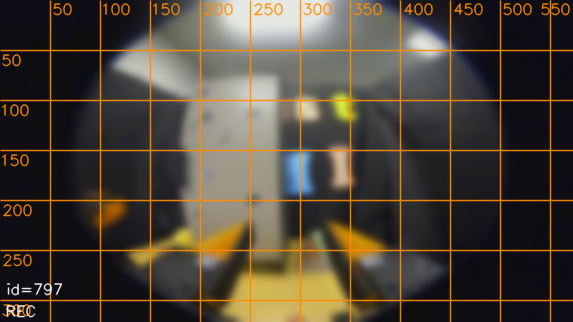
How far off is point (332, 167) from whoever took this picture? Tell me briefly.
Roughly 90.1 cm from the viewpoint.
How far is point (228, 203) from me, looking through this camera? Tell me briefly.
36.0 cm or so.
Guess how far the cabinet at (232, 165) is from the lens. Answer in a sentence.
That's 36.9 cm.
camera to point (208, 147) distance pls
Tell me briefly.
Approximately 37.4 cm.
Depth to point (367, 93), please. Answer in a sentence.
It's about 92.5 cm away.
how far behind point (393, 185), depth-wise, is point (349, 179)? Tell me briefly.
About 19.8 cm.
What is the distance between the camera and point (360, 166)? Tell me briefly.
88.9 cm, roughly.
